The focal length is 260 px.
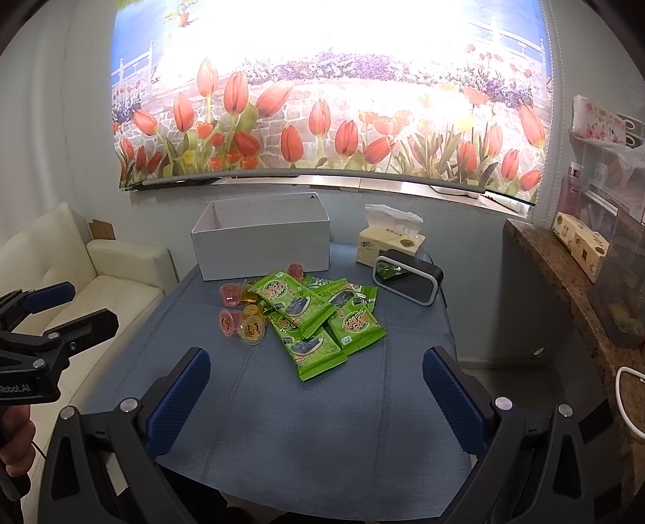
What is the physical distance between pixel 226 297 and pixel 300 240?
0.186 m

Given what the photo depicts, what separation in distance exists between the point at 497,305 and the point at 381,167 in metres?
0.653

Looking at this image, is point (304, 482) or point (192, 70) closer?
point (304, 482)

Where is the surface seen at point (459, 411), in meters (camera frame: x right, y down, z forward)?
(0.049, 0.052, 0.070)

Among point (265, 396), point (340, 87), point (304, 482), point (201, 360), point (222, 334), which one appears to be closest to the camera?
point (201, 360)

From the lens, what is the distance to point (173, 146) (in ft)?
2.191

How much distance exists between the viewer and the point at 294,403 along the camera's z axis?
11.99 inches

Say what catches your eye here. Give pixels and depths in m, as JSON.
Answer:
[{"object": "open white box", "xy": [262, 242], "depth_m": 0.509}]

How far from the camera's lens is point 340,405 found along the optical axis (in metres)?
0.304

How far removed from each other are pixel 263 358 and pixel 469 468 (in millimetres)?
345

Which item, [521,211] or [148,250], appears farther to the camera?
[148,250]

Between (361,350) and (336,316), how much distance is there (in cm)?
7.2

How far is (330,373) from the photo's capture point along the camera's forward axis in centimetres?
34.8

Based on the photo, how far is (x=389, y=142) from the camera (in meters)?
0.582

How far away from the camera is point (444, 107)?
1.654 feet

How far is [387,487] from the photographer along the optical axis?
0.665ft

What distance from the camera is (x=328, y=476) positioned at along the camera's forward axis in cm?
21.9

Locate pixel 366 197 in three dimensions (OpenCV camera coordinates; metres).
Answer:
(0.126, -0.182, 0.704)
